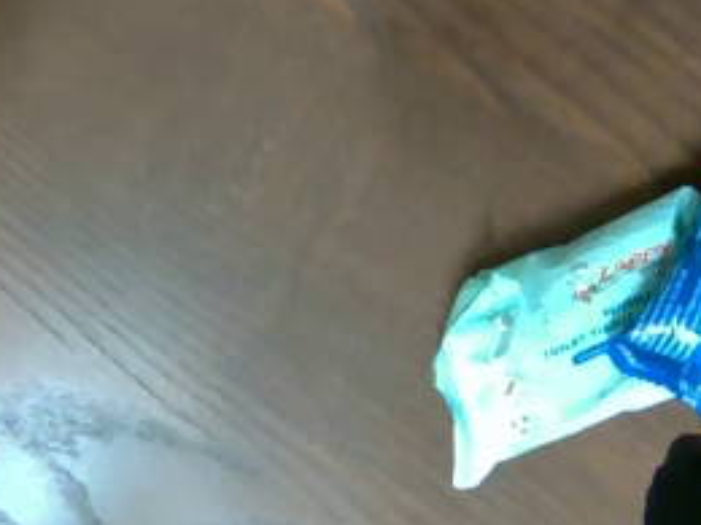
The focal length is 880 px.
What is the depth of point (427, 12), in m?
0.371
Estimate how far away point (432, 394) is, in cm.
36.2
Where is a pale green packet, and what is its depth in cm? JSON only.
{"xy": [529, 378], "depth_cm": 32.6}
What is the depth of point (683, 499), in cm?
9.0
